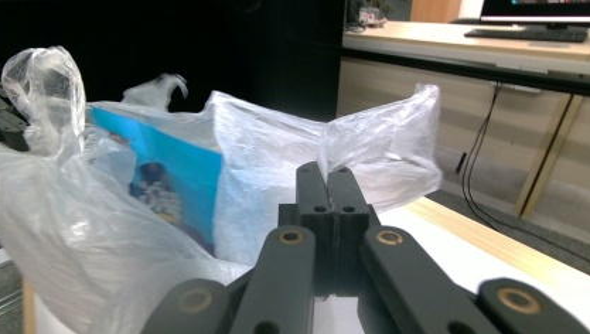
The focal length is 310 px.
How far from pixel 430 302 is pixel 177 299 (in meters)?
0.043

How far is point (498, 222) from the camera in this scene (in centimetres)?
140.7

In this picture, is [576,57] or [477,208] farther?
[477,208]

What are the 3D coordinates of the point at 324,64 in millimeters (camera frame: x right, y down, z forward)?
(147, -508, 1522)

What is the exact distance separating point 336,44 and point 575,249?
4.385 ft

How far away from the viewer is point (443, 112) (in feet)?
4.922

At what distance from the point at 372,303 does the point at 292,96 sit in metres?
1.723

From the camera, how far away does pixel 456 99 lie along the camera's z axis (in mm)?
1435

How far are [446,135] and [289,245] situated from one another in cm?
166.1

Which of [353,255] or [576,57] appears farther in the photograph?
[576,57]

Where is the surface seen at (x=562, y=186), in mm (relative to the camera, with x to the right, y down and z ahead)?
(1266, 90, 1449)

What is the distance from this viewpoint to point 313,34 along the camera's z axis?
1491 mm

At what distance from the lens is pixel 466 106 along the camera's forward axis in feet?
4.648

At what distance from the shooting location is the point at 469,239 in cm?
46.0

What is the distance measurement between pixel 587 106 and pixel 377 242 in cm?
151.8

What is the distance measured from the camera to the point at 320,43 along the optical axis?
1.479 metres

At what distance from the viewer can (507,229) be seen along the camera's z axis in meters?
1.366

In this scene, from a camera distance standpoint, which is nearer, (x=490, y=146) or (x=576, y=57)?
(x=576, y=57)

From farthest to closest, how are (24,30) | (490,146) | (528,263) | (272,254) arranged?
(490,146), (24,30), (528,263), (272,254)

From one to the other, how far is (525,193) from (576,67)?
569mm

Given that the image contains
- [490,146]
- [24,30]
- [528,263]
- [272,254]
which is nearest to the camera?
[272,254]

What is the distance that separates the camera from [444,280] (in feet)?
0.185

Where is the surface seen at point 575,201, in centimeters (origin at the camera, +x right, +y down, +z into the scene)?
(136.1, 16.8, 148.8)
